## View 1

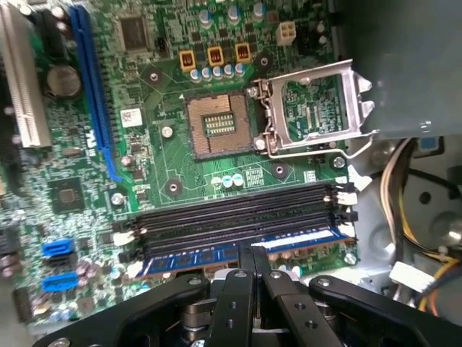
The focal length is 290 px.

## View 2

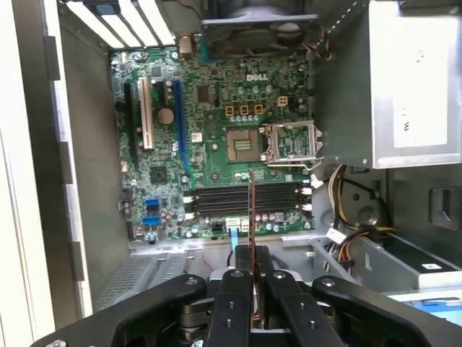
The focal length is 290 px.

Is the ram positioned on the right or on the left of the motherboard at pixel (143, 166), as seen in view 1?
right

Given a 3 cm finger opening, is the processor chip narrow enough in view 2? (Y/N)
N

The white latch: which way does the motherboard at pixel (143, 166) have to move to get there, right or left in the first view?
right

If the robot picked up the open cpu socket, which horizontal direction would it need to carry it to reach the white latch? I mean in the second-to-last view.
right

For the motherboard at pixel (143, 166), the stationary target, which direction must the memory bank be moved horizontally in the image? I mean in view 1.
left

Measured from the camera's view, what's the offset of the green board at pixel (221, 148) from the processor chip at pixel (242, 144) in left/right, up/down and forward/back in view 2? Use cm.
2.7 left, 0.5 down, 0.1 forward

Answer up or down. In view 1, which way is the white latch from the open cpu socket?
down

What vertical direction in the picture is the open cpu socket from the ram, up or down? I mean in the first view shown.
up

